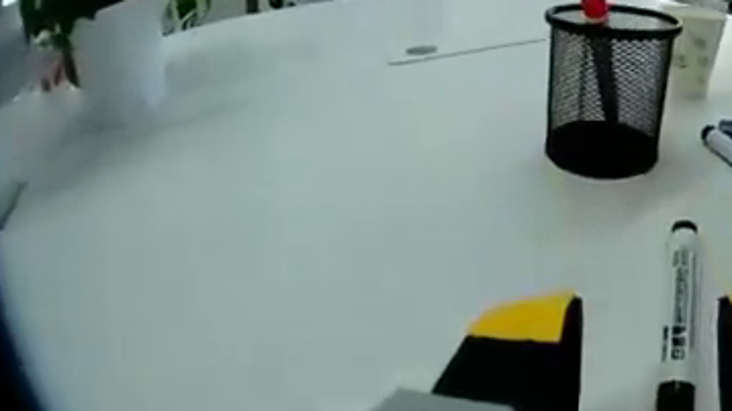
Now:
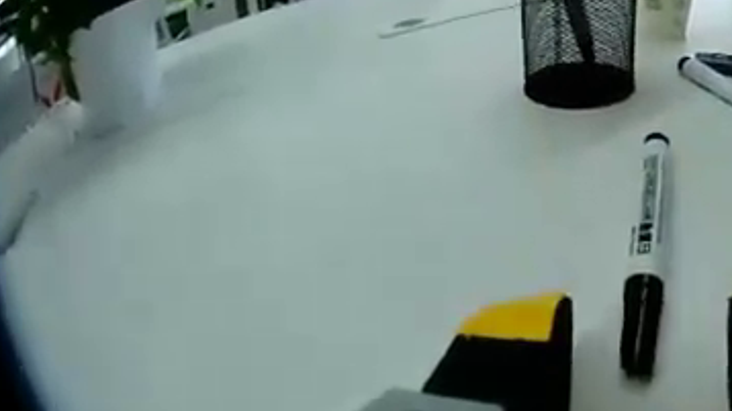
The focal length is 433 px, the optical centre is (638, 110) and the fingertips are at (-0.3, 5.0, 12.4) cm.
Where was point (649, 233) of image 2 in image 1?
[682, 337]
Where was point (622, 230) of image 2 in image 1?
[650, 322]
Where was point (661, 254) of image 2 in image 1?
[693, 359]
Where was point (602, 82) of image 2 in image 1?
[626, 148]
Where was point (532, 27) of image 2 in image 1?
[559, 83]
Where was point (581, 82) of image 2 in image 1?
[605, 146]
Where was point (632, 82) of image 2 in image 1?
[656, 151]
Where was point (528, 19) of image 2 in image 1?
[555, 75]
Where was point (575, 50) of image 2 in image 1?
[599, 107]
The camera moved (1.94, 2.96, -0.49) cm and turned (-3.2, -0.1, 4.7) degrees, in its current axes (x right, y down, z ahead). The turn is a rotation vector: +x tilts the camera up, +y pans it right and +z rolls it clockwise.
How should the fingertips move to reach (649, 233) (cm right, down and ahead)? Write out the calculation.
In image 1: (682, 337)
Lens distortion: too large to triangulate
Depth ~ 16.0 cm
Right of the camera ~ 0.4 cm
Down from the camera ~ 4.7 cm
From the fingertips = (right, down, depth) - fingertips = (0.4, 4.7, 16.0) - (-0.3, 5.0, 12.4) = (0.7, -0.3, 3.6) cm
Between the fingers? no
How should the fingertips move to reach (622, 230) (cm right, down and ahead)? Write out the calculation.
In image 1: (650, 322)
Lens distortion: too large to triangulate
Depth ~ 18.0 cm
Right of the camera = (x - centre x) * depth / focal length = (622 - 638) * 18.0 / 433 = -0.7 cm
Down from the camera = (y - centre y) * depth / focal length = (230 - 110) * 18.0 / 433 = 5.0 cm
From the fingertips = (right, down, depth) - fingertips = (-0.7, 5.0, 18.0) - (-0.3, 5.0, 12.4) = (-0.4, 0.0, 5.6) cm
Between the fingers? no
